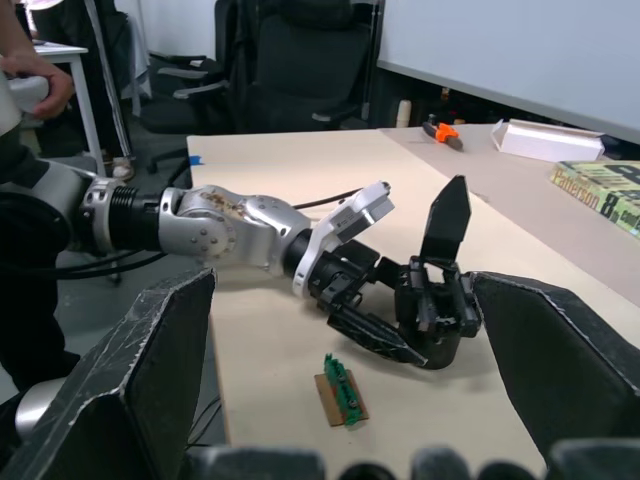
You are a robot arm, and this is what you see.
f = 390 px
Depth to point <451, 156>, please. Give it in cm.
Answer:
The depth is 71.5 cm.
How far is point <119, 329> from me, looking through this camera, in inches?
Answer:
The depth is 2.6 in.
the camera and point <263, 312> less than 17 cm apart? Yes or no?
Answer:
no
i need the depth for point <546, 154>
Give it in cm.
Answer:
Approximately 71.6 cm.
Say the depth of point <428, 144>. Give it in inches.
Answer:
Close to 30.1 in.
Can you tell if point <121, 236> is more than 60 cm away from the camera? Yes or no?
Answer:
no
